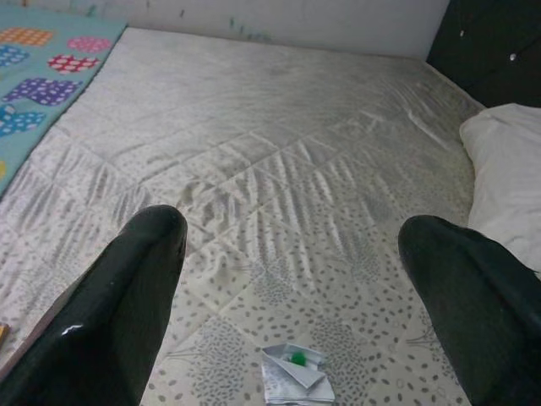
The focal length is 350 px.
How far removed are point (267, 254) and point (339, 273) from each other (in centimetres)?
11.4

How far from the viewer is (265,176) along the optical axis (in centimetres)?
69.2

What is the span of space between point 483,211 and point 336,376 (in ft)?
1.278

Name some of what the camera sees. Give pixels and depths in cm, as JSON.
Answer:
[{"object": "mattress", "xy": [279, 161], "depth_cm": 74.3}, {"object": "crumpled wrapper", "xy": [293, 375], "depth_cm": 37.3}]

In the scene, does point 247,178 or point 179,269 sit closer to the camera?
point 179,269

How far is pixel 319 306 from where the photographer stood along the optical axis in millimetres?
477

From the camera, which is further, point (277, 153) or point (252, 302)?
point (277, 153)

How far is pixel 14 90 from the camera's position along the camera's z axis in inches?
31.15

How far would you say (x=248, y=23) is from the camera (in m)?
1.339

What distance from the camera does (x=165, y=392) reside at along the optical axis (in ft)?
1.211

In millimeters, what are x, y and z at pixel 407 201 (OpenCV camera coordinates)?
(279, 1, 701)

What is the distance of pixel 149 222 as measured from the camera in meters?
0.087

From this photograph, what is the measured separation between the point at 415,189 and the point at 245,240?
0.409 meters

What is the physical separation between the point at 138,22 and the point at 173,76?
47.1cm

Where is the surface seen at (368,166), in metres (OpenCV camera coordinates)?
(0.223, -0.080, 0.785)

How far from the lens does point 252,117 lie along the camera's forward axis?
2.889 feet

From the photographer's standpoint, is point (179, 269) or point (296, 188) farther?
point (296, 188)

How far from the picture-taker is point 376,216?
2.125 ft
